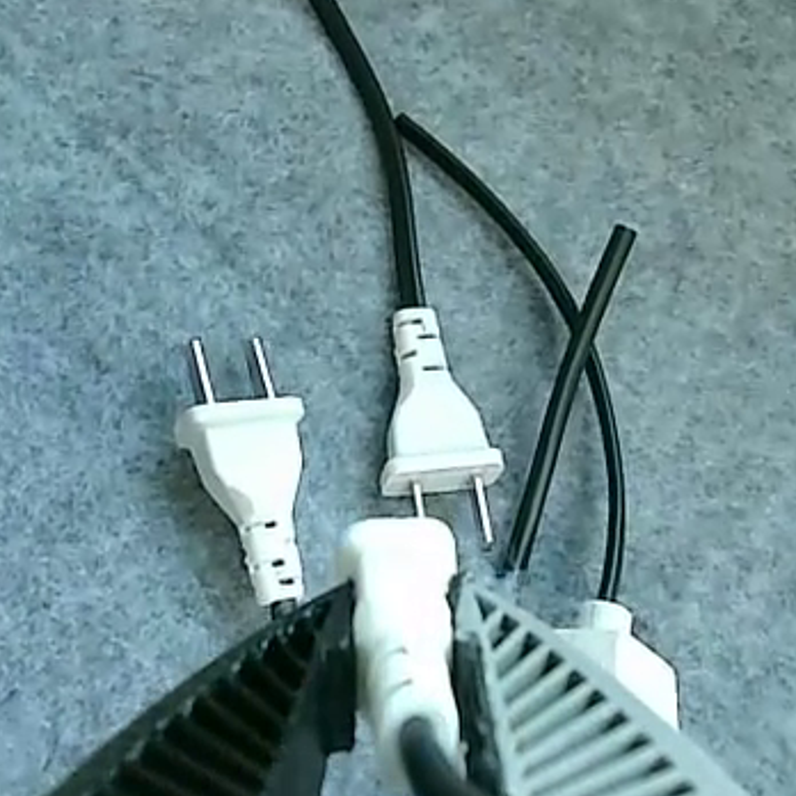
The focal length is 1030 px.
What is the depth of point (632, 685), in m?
0.186
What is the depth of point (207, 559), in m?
0.200
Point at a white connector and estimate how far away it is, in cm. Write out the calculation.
Pixel: (241, 440)
Edge pixels: (200, 472), (300, 472)
Size in the image = 300 − 200 = 100 px
Physical size ≈ 1.9 cm
Distance = focal length × physical size ÷ size in the image = 1030 × 1.9 ÷ 100 = 19.6 cm
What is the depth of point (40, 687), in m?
0.186
